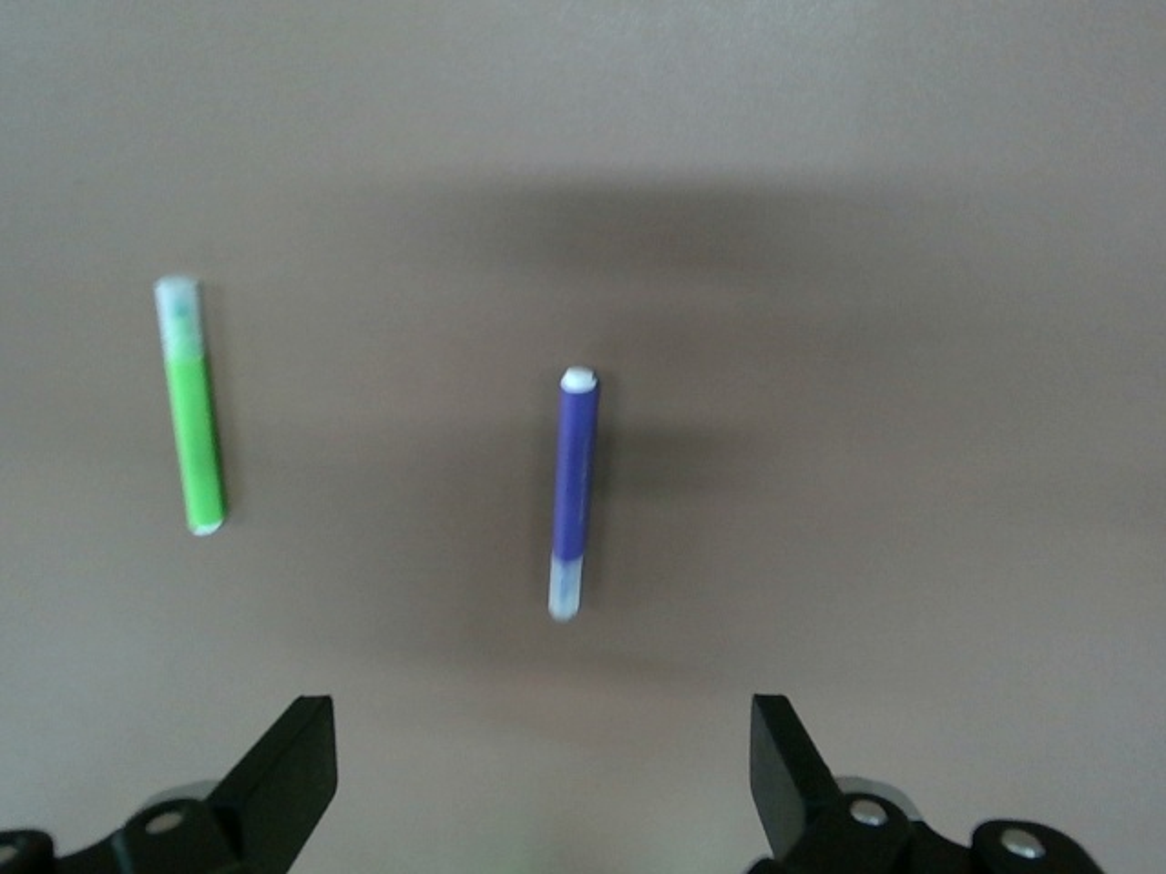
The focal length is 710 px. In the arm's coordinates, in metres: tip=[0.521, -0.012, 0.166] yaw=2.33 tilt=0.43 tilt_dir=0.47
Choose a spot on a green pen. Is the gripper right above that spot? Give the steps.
Green pen: pixel (192, 406)
Going straight down, the gripper lands at: (613, 400)
Error right in the image ≈ -0.199 m
Error up in the image ≈ -0.006 m
Image right, in the arm's axes = (cos(yaw), sin(yaw)) = (cos(2.33), sin(2.33)) = (-0.688, 0.725)
Image up, in the arm's axes = (-sin(yaw), cos(yaw)) = (-0.725, -0.688)
Move = error right × image right + error up × image up = -0.199 × (-0.688, 0.725) + (-0.006) × (-0.725, -0.688) = (0.141, -0.140) m
New position = tip + move = (0.521, -0.012) + (0.141, -0.140) = (0.662, -0.152) m
Distance to move = √(0.141² + (-0.140)²) = 0.199 m
Lined up (within 0.02 m)? 0.199 ≥ 0.02, so no
